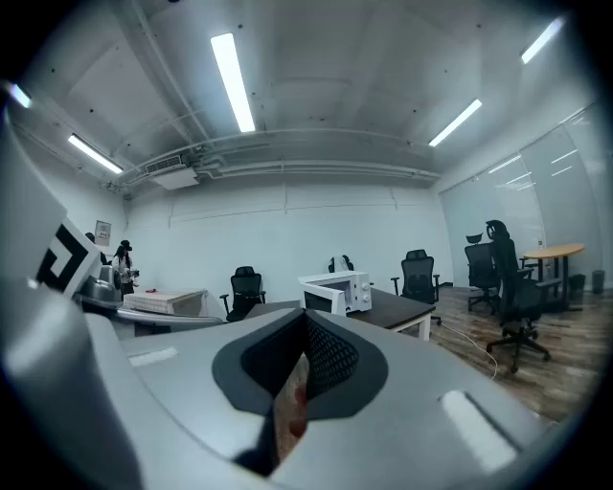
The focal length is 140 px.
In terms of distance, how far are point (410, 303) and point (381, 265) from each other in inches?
81.16

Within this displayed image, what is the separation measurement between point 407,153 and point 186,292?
568.6 centimetres

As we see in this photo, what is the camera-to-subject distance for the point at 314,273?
8.490ft

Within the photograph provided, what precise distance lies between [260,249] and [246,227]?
507mm

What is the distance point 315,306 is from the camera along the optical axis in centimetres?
67.3

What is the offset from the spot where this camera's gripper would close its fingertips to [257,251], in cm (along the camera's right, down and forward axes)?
(-90.8, 13.0, 247.3)

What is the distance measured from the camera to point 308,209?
280.1 cm

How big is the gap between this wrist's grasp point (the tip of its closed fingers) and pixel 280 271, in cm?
253.6

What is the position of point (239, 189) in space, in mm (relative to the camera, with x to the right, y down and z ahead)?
(-1396, -1088, 2772)

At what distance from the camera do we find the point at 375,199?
2976mm

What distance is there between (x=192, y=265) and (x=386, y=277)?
153.12 inches

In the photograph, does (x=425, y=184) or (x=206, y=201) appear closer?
(x=206, y=201)

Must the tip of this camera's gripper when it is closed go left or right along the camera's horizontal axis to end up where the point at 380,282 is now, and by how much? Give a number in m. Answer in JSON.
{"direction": "right", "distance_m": 1.471}

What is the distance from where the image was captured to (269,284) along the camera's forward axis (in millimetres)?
2492

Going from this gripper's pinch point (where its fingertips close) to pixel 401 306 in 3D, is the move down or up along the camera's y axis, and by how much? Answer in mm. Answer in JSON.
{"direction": "down", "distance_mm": 377}

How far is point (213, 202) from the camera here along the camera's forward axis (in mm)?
2676

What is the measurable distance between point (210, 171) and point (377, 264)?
12.055 feet

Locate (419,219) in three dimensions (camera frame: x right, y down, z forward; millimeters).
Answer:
(2704, -523, 2986)

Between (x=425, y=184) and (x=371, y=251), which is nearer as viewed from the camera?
(x=371, y=251)

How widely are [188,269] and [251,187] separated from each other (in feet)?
6.928

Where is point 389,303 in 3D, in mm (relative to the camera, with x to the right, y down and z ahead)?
(587, 448, 909)

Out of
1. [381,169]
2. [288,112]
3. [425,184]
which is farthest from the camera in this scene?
[425,184]

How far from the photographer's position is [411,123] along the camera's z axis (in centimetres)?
219.9

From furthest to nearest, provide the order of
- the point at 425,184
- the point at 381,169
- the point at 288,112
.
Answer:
the point at 425,184 → the point at 381,169 → the point at 288,112

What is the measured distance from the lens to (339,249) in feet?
8.864

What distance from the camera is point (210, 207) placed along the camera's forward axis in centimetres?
265.3
